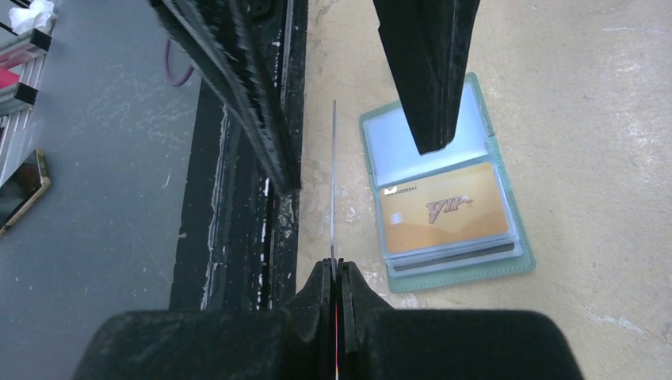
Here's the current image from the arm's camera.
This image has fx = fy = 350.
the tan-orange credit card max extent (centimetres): 9
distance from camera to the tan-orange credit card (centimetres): 25
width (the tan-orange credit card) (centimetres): 5
